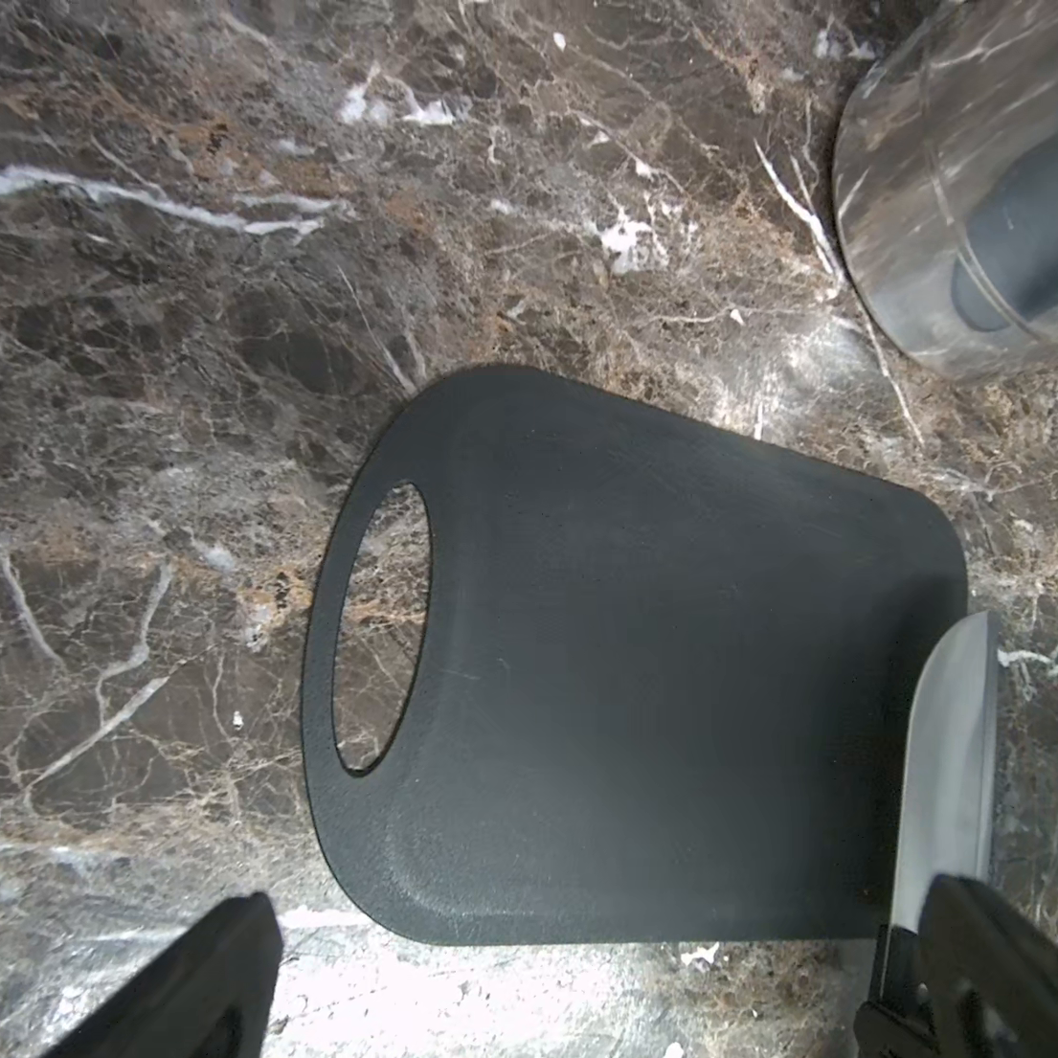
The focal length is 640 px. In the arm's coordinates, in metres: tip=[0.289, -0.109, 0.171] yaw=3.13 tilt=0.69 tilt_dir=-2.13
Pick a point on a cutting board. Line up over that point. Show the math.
Cutting board: at (638, 772)
Going straight down, the gripper lands at: (419, 753)
Offset right in the image ≈ 0.090 m
Offset up in the image ≈ -0.013 m
Image right, in the arm's axes = (cos(yaw), sin(yaw)) = (cos(3.13), sin(3.13)) = (-1.000, 0.012)
Image up, in the arm's axes = (-sin(yaw), cos(yaw)) = (-0.012, -1.000)
Move = offset right * image right + offset up * image up = 0.090 * (-1.000, 0.012) + (-0.013) * (-0.012, -1.000) = (-0.090, 0.014) m
Goal = tip + move = (0.289, -0.109) + (-0.090, 0.014) = (0.199, -0.095) m
Distance to move = sqrt((-0.090)^2 + 0.014^2) = 0.091 m
Lined up before the move (within 0.02 m)? 0.091 >= 0.02, so no
